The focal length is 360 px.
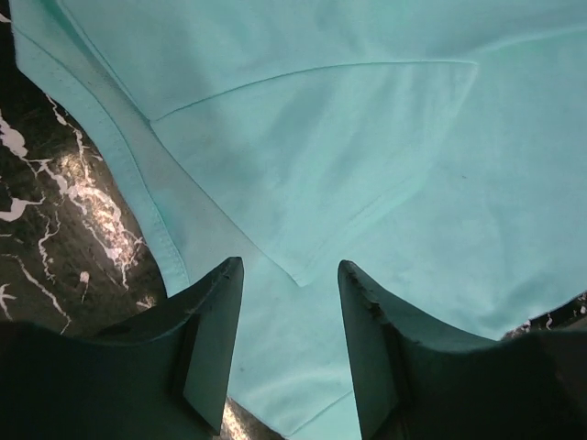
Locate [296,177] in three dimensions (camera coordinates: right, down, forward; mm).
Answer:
(1, -27, 214)

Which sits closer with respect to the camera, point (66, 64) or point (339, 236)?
point (66, 64)

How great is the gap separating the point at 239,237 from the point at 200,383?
137mm

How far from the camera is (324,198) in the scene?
0.743 ft

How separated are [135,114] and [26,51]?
4.8 cm

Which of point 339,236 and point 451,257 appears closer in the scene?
point 339,236

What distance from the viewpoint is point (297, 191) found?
8.56 inches

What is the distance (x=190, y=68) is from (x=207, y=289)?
0.405 feet

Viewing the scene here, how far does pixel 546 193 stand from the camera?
296 millimetres

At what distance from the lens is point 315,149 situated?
211 mm

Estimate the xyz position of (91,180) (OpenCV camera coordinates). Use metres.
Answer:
(-0.104, -0.022, 0.181)

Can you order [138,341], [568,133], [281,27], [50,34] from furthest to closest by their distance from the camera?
1. [568,133]
2. [281,27]
3. [50,34]
4. [138,341]

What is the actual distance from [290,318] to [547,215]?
9.42 inches

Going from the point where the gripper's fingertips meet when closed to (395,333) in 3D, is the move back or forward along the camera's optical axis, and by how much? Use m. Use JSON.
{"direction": "back", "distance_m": 0.075}

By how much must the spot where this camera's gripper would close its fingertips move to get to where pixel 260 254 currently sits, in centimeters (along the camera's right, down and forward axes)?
(-2.0, 0.0, 7.9)

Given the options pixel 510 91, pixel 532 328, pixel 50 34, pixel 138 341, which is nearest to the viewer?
pixel 138 341

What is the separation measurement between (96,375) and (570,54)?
0.334m

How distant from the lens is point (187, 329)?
0.254 ft

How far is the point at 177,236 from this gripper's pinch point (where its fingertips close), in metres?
0.088

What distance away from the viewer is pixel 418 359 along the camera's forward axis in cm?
5.7

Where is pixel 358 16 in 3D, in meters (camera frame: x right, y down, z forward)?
(0.034, -0.112, 0.192)

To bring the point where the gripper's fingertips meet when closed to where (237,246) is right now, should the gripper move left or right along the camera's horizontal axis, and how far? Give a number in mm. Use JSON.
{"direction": "left", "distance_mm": 34}

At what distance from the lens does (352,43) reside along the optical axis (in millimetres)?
199

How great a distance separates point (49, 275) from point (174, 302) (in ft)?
0.458

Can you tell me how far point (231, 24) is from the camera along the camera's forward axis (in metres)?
0.176

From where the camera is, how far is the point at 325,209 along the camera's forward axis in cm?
23.0
